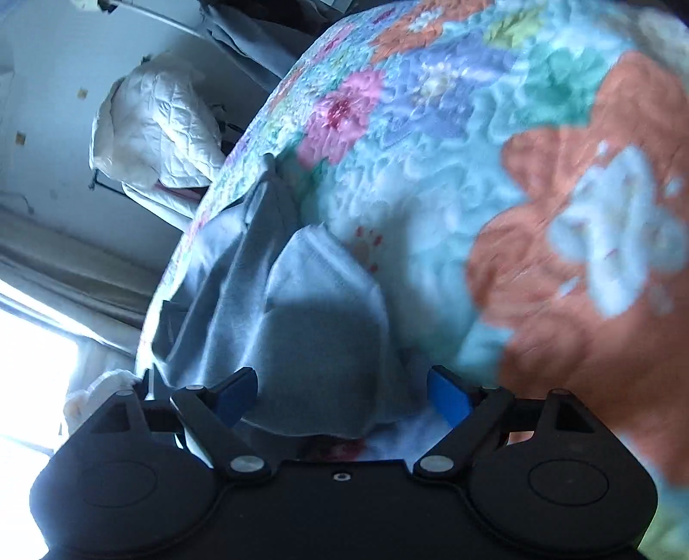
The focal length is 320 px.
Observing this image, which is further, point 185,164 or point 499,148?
point 185,164

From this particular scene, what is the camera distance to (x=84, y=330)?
49.19 inches

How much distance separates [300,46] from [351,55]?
0.726 meters

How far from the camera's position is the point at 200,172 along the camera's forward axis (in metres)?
1.193

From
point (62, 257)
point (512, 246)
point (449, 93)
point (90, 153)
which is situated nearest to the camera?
point (512, 246)

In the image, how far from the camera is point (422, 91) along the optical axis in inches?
9.91

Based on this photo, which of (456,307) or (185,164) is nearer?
(456,307)

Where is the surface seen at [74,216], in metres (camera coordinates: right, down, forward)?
(-1.550, -0.493, 1.391)

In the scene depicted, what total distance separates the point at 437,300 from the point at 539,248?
0.062 meters

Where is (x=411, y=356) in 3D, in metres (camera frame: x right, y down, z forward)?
(0.037, 0.029, 0.161)

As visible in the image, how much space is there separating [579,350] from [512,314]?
3.7 centimetres

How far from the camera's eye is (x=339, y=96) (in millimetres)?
396

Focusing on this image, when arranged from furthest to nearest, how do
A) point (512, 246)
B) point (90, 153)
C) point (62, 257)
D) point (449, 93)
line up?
point (62, 257), point (90, 153), point (449, 93), point (512, 246)

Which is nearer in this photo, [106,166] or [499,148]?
[499,148]

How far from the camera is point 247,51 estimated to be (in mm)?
885

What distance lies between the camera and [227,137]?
1172 mm

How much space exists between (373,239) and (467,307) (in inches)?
3.87

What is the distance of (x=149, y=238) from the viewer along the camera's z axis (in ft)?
5.290

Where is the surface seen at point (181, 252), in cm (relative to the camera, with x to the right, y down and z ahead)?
(-52.5, -15.8, 99.1)

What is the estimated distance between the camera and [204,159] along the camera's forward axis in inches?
42.34

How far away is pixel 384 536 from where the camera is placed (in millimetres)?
41

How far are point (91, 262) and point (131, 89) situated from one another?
1019 mm

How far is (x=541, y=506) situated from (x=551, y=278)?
0.363 feet
